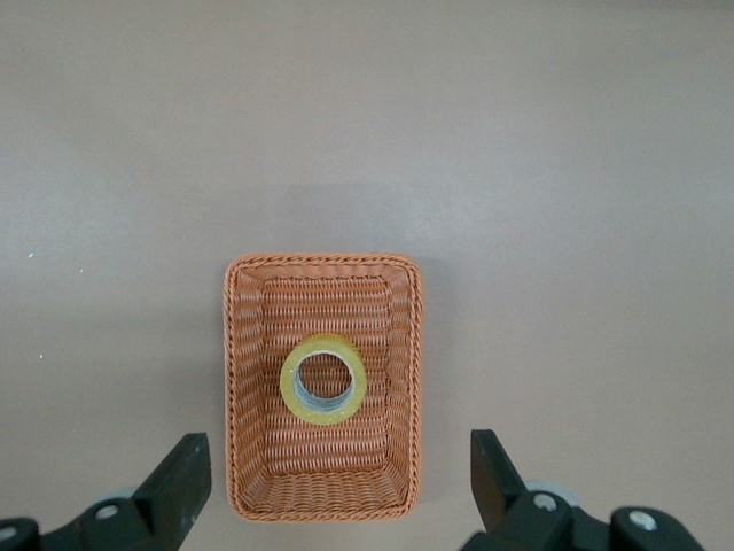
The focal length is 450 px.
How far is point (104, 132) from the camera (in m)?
0.590
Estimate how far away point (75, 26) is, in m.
0.582
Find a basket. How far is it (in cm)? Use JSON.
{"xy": [294, 470], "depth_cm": 61.8}
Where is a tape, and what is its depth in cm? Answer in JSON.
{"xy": [312, 408], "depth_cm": 57.0}
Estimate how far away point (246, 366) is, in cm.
57.3
